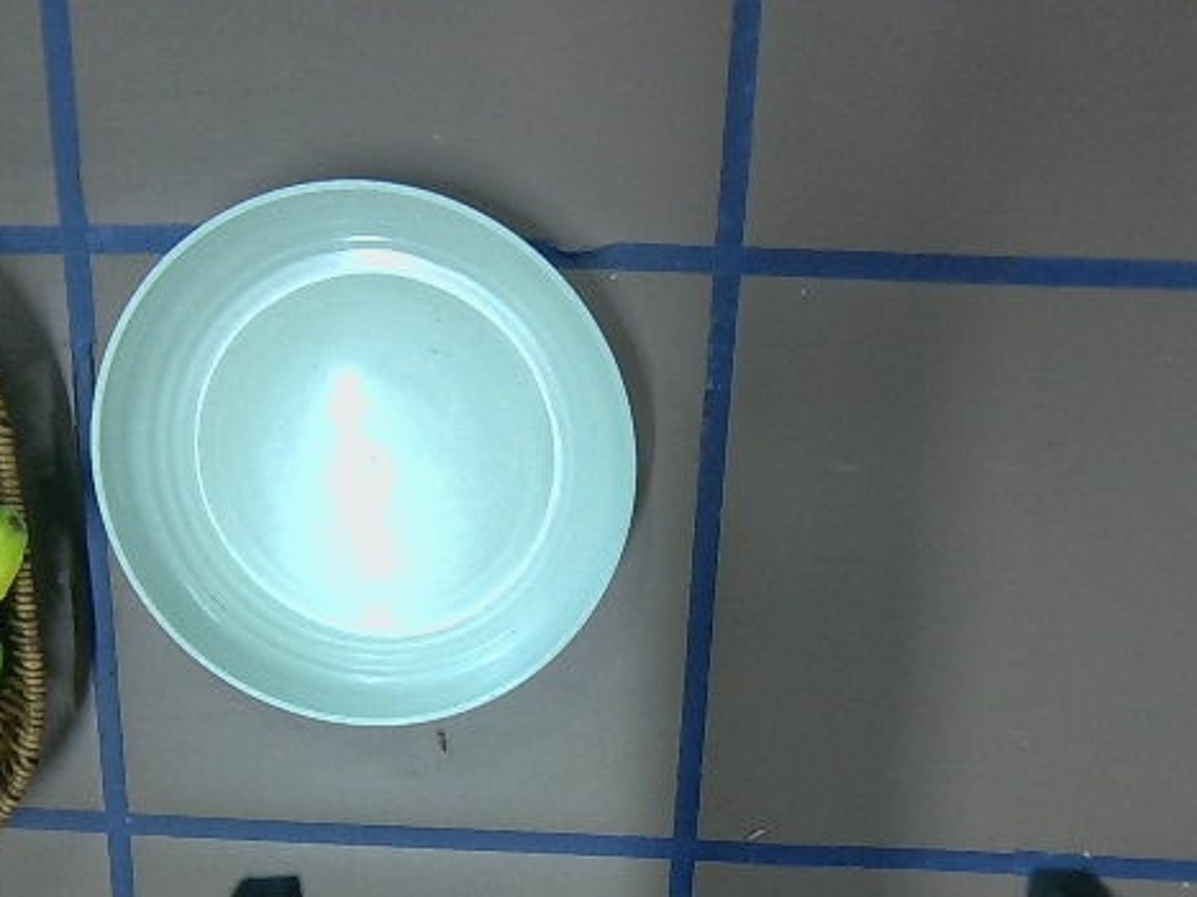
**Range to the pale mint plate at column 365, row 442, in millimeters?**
450 millimeters

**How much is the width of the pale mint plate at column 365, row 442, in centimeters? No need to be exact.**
20 centimeters

